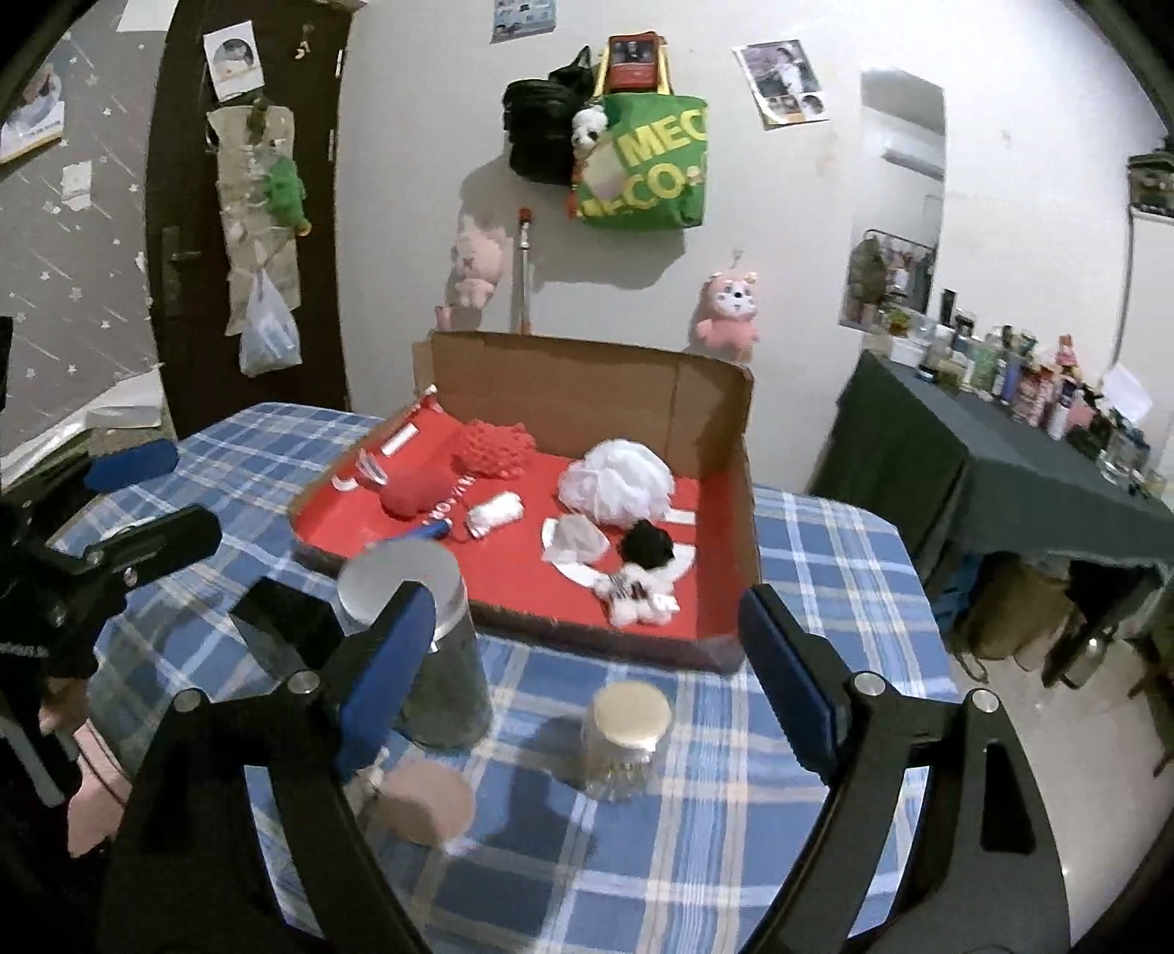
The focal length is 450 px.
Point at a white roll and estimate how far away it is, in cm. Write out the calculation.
Pixel: (494, 511)
Endpoints: (467, 527), (522, 501)
Apparent size = sqrt((522 - 467)**2 + (527 - 501)**2) = 61 px
Actual size ~ 5.5 cm
Distance = focal length * actual size / apparent size = 450 * 5.5 / 61 = 40.6 cm
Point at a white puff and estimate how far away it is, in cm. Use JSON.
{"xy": [614, 481], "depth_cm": 39.2}
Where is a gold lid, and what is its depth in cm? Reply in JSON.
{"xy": [624, 737], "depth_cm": 16.9}
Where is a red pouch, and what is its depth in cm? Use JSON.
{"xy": [415, 490], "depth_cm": 40.3}
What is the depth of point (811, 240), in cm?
103.8
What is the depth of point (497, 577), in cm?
34.8
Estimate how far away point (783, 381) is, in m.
1.26
